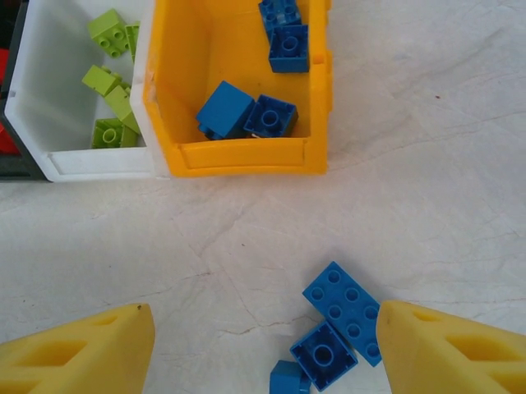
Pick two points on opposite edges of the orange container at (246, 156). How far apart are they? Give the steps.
Physical size ≈ 12.3 cm
Opposite edges: (145, 88), (331, 88)
Size in pixels = 331 − 145 = 186 px
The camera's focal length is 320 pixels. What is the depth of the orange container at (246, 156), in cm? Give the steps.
Depth = focal length × physical size ÷ size in pixels = 320 × 12.3 ÷ 186 = 21.2 cm
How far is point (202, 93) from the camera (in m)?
0.287
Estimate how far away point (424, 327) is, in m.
0.072
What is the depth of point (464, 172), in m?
0.231
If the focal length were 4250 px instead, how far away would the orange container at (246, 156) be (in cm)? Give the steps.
Depth = focal length × physical size ÷ size in pixels = 4250 × 12.3 ÷ 186 = 281.0 cm
